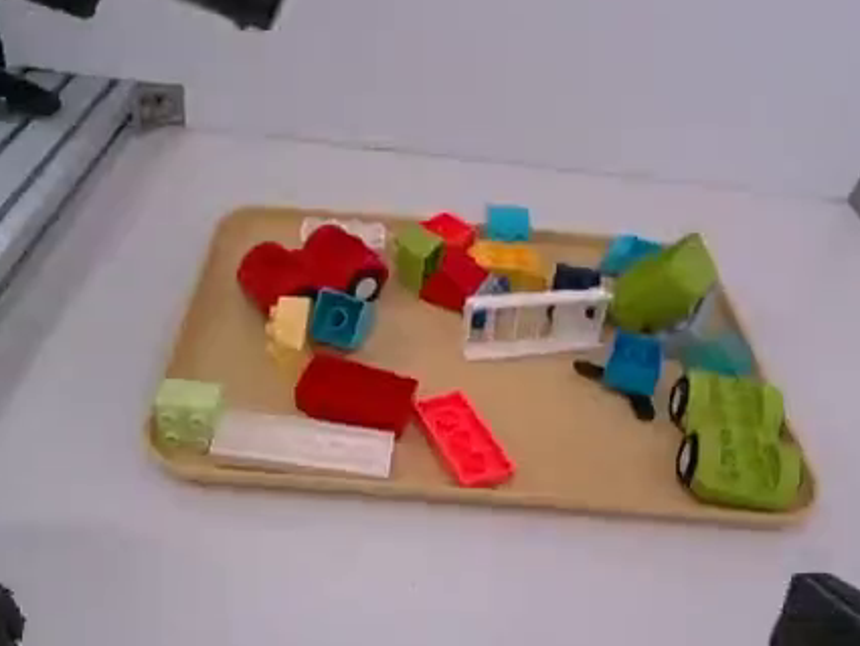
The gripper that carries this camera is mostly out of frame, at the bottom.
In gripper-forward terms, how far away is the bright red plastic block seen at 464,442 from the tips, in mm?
300 millimeters

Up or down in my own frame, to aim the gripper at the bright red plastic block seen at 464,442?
down

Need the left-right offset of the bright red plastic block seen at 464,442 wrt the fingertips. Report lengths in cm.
3.5 centimeters right

